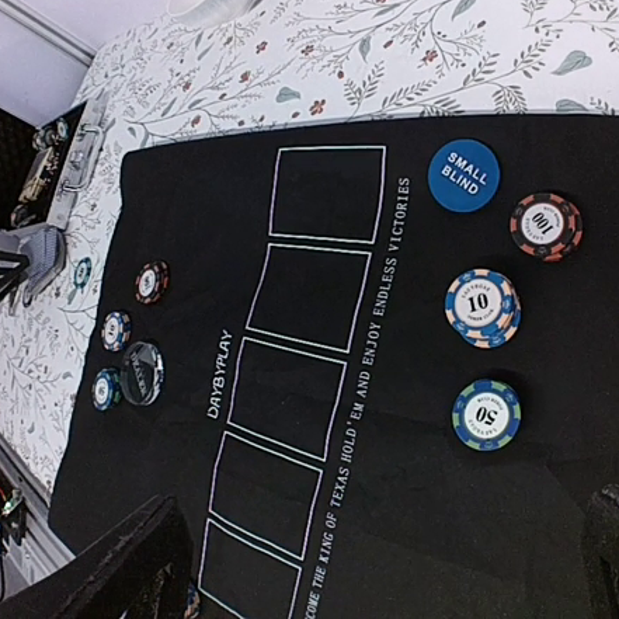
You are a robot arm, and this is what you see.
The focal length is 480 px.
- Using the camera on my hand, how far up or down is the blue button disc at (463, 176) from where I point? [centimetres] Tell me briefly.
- 2 cm up in the tool frame.
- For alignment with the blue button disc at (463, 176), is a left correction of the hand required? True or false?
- False
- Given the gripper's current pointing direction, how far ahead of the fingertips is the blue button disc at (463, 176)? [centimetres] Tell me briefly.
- About 24 cm, forward only.
